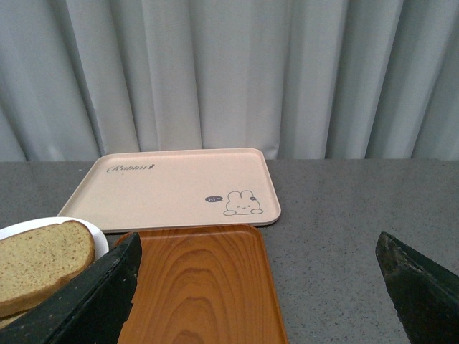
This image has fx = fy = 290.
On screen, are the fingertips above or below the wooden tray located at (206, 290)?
above
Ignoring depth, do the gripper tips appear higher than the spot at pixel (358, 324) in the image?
yes
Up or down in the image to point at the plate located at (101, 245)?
down
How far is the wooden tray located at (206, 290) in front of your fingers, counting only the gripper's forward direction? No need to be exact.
16 cm
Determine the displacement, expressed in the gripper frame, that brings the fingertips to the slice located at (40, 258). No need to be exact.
23 cm left, then 18 cm down, then 16 cm forward
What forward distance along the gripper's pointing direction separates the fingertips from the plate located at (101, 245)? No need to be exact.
21 cm
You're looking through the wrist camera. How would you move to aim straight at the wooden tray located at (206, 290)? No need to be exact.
4 cm left, then 24 cm down
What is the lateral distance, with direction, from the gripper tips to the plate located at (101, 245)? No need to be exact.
19 cm left
